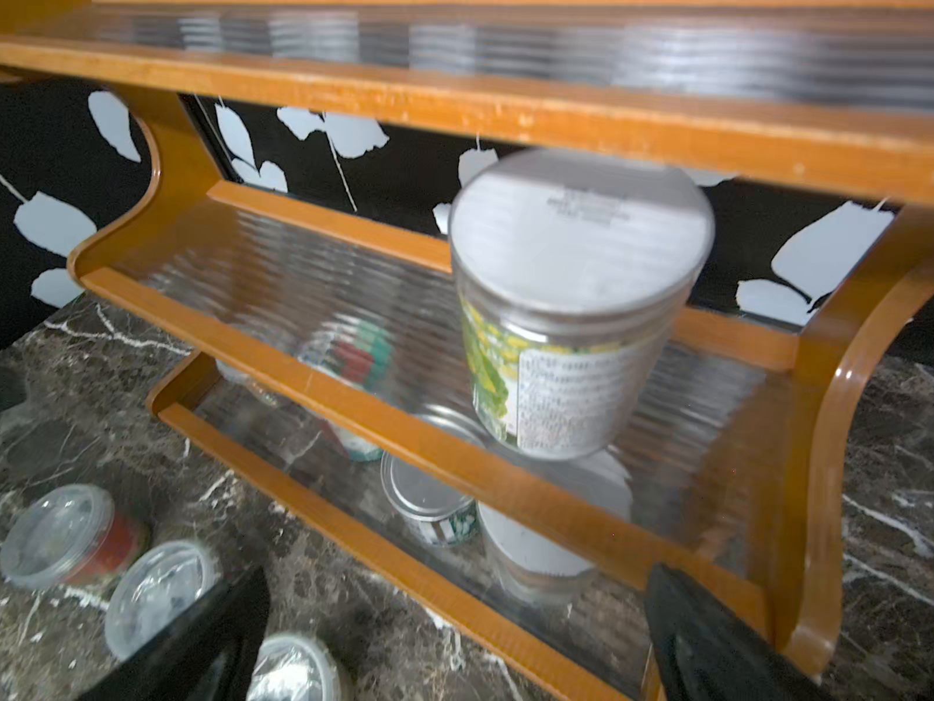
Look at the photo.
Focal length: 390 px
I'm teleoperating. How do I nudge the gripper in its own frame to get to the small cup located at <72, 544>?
left by 0.283 m, down by 0.156 m, forward by 0.139 m

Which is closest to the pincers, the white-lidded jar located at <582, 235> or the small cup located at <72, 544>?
the white-lidded jar

